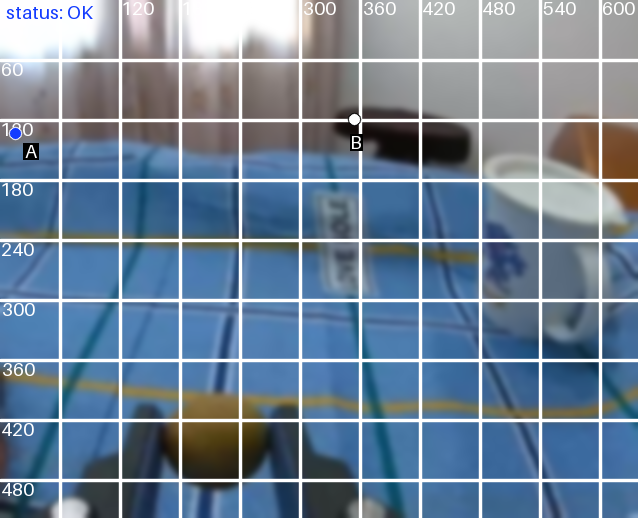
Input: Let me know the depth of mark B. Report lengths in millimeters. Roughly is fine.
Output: 1985 mm
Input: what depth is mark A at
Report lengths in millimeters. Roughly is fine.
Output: 1083 mm
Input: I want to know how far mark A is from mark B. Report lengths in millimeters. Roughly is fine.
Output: 1343 mm
